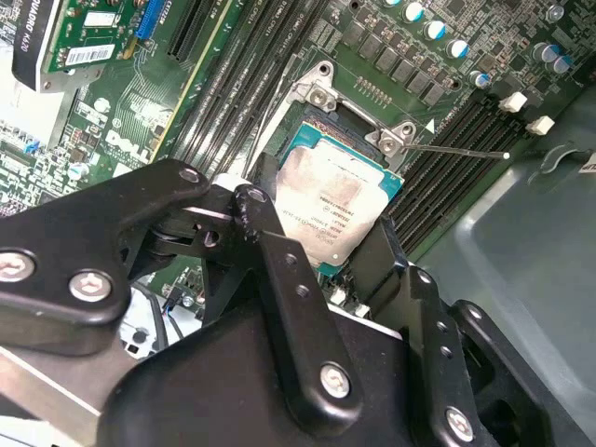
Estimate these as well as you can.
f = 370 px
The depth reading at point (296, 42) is 18.6 cm.
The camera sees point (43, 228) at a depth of 6.7 cm.
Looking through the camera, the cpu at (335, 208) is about 14.4 cm away.
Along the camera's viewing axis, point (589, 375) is 12.5 cm out.
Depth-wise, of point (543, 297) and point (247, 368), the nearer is point (247, 368).
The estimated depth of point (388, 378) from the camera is 8.0 cm.
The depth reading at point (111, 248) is 7.0 cm.
